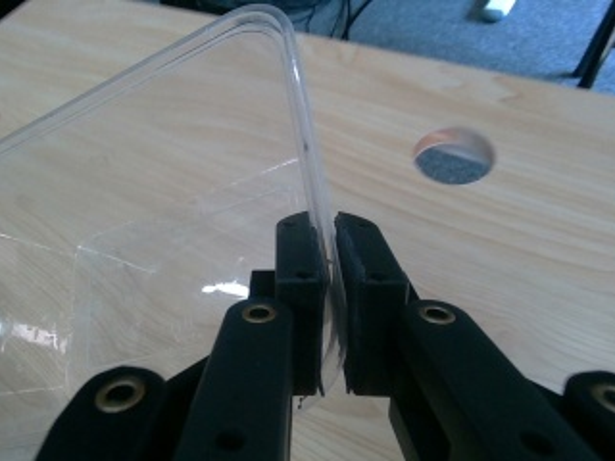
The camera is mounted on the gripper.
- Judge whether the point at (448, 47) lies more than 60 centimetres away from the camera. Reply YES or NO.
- YES.
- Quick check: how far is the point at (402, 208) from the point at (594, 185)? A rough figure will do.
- Around 11 centimetres.
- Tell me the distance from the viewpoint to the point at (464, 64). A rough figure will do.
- Approximately 121 centimetres.
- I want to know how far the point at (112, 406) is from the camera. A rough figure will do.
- About 5 centimetres from the camera.
